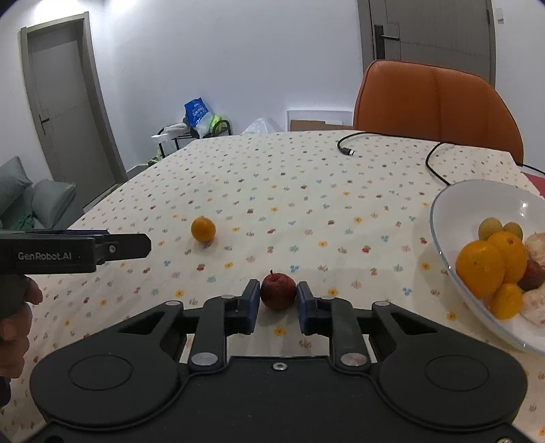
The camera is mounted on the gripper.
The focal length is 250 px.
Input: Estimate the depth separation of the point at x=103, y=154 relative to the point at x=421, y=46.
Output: 3.6 feet
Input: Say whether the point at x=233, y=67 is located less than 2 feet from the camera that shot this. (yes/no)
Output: no
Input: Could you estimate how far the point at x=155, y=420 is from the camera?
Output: 0.1 feet
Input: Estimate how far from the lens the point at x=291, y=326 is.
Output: 0.5 feet
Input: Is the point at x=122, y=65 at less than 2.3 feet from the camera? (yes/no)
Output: no
